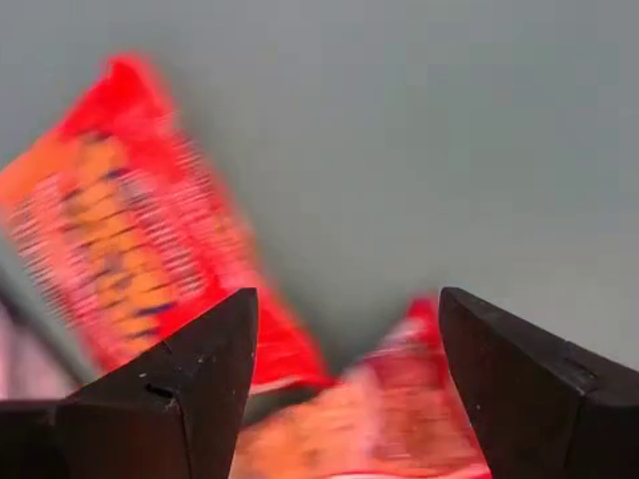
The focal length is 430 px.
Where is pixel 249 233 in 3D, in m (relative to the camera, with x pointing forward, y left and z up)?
(0.186, 0.030, 0.003)

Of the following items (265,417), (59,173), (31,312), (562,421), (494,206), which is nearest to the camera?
(562,421)

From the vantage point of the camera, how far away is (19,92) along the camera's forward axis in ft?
0.666

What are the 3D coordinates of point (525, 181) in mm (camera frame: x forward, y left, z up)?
(145, -69, 19)

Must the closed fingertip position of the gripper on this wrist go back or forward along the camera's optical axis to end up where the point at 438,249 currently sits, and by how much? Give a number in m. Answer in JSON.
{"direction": "forward", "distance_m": 0.052}

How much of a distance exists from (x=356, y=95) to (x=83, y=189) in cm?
11.1

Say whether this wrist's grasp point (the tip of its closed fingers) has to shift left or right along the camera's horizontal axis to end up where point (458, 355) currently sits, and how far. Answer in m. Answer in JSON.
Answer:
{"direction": "right", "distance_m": 0.020}

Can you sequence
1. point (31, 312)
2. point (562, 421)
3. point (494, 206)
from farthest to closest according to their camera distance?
point (31, 312)
point (494, 206)
point (562, 421)

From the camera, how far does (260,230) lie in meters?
0.184

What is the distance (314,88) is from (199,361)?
0.386 ft

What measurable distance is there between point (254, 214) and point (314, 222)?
0.086 feet

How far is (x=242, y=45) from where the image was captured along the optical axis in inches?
6.39

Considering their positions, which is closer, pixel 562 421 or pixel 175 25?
pixel 562 421

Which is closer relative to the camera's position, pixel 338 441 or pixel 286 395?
pixel 338 441

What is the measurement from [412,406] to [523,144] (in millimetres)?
94

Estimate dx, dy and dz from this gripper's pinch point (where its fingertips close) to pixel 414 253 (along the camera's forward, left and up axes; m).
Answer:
(0.056, -0.025, 0.013)

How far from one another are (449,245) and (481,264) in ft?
0.043

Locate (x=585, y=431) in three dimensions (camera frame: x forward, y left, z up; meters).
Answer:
(0.058, -0.036, -0.026)

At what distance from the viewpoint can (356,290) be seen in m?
0.178

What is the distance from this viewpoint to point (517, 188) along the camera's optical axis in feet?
0.482

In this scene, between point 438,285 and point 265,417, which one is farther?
point 265,417

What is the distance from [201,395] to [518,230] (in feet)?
0.404

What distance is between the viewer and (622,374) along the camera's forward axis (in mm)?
64

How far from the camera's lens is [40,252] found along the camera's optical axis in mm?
192

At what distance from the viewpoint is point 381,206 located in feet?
0.538

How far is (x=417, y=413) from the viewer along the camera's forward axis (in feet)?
0.472

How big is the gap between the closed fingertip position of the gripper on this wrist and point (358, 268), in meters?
0.066
